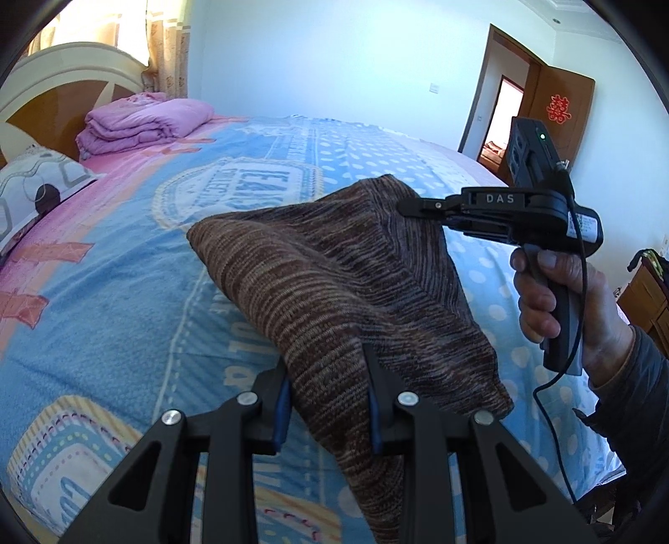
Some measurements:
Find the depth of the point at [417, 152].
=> About 86.8 cm.
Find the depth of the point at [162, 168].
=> About 45.6 cm.
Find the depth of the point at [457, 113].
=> About 174.7 cm.
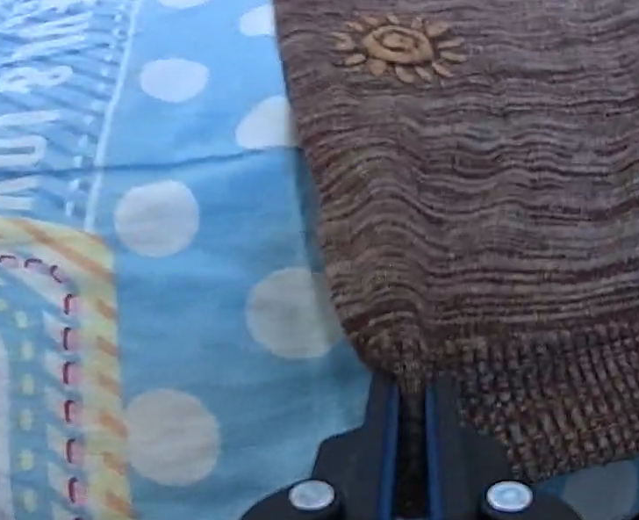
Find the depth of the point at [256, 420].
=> About 14.8 cm.
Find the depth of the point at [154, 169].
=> About 18.9 cm.
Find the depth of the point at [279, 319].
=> About 16.1 cm.
